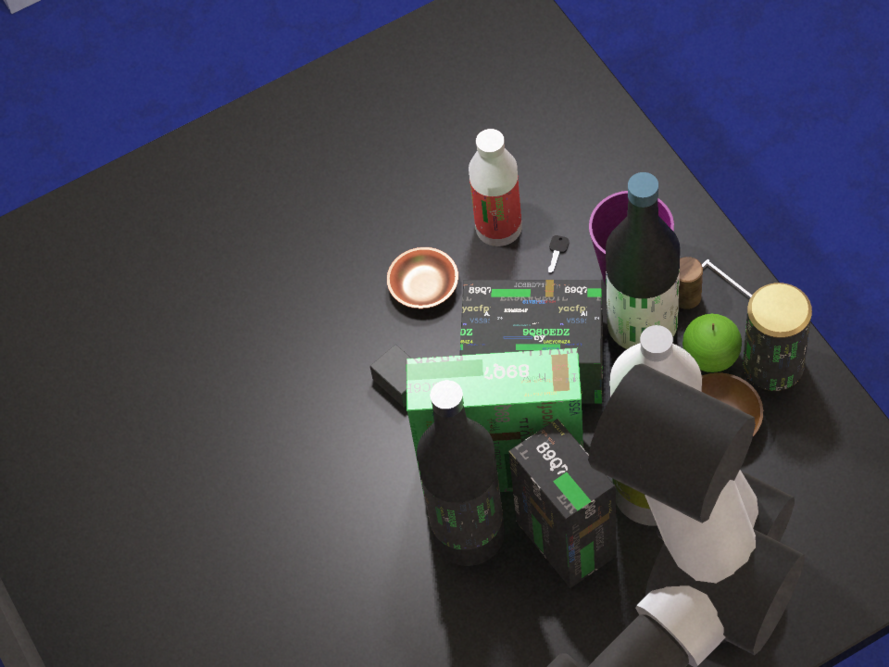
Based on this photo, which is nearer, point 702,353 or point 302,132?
point 702,353

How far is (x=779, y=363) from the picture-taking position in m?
2.209

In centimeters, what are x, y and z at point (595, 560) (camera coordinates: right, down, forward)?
(15.5, 23.3, 215.3)

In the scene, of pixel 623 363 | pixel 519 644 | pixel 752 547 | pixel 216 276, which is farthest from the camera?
pixel 216 276

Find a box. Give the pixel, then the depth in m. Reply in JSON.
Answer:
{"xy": [537, 321], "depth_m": 2.228}

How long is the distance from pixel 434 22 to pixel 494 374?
0.639m

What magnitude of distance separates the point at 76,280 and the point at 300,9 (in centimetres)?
125.4

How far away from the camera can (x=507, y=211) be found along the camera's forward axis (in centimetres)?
233.1

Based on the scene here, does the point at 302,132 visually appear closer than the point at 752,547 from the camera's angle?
No

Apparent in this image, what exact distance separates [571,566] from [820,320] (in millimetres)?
1157

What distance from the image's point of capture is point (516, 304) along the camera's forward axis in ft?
7.353

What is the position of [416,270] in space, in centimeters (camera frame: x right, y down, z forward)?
(-3.2, -7.1, 237.3)

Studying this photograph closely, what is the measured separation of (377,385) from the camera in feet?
7.566

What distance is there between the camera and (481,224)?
236.1 centimetres

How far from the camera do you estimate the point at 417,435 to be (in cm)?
211.3

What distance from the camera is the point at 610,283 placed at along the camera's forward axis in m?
2.175

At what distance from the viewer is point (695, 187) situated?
240.6 cm

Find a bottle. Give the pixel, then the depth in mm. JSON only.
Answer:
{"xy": [494, 191], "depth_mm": 2292}

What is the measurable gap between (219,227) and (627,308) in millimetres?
522
